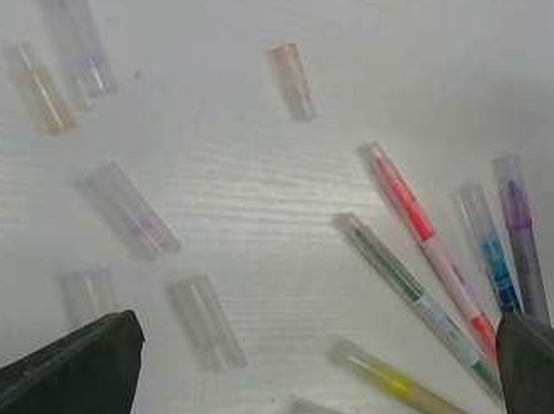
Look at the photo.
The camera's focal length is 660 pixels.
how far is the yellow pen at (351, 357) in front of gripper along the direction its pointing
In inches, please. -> The axial distance from the jaws to the yellow pen at (351, 357) is 2.8 inches.
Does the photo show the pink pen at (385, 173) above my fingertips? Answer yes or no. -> Yes.
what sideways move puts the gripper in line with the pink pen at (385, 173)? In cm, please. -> The horizontal offset in the image from the tool tip to the pink pen at (385, 173) is 2.6 centimetres to the right.
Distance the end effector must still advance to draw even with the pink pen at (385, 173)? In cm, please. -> The along-axis distance from the fingertips to the pink pen at (385, 173) works out to 14.0 centimetres.
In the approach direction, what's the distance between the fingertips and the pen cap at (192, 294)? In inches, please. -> Measured along the approach axis, the fingertips are short of the pen cap at (192, 294) by 2.9 inches.
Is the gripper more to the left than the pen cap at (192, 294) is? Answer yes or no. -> no
